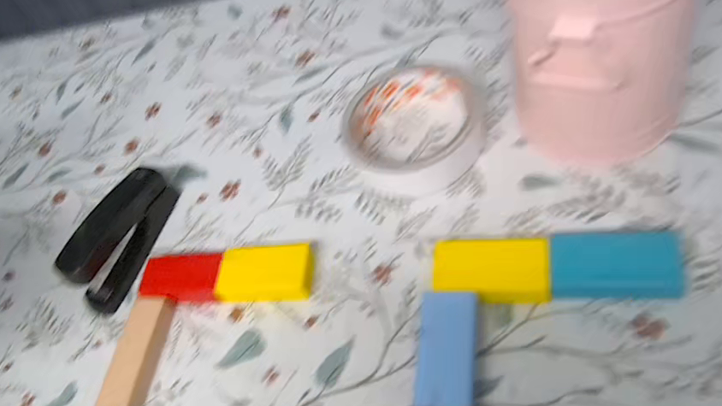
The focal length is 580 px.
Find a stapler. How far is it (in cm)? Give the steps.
Pixel: (121, 238)
Edges: (85, 285), (163, 174)
Size in pixels = sqrt((163 - 85)^2 + (285 - 174)^2) = 136 px
Real size: about 9.3 cm
Depth = focal length * real size / size in pixels = 580 * 9.3 / 136 = 39.7 cm
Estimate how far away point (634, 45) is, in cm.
27.5
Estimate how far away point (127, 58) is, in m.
0.605
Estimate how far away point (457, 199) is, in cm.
36.8
